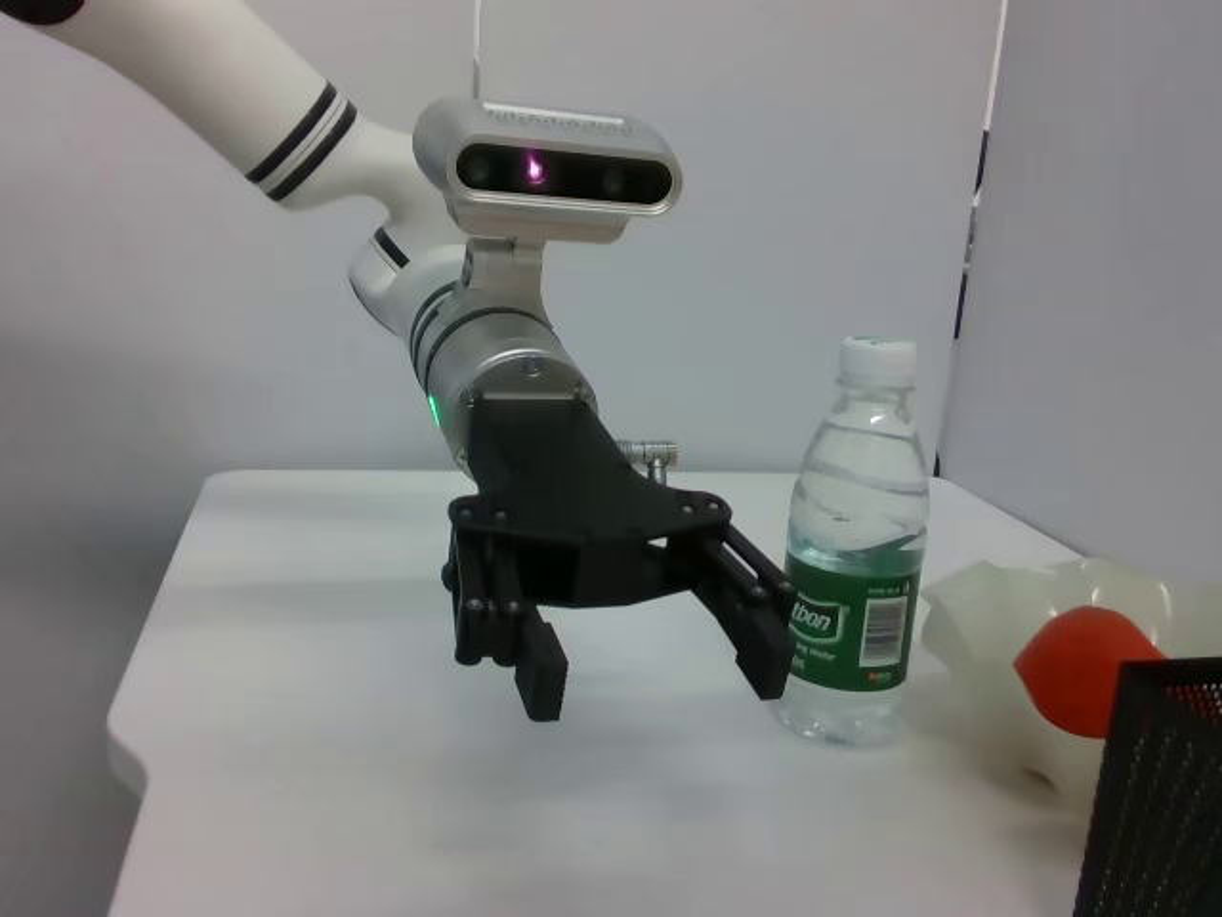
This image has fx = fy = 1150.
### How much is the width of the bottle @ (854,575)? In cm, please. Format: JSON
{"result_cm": 6.0}

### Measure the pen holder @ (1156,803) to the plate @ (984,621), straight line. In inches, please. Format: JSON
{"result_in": 9.4}

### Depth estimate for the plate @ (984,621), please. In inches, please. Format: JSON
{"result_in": 22.5}

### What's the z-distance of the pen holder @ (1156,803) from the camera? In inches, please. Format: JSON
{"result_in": 13.2}

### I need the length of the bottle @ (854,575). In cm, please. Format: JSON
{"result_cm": 17.9}

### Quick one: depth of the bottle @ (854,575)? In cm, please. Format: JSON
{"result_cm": 49.4}

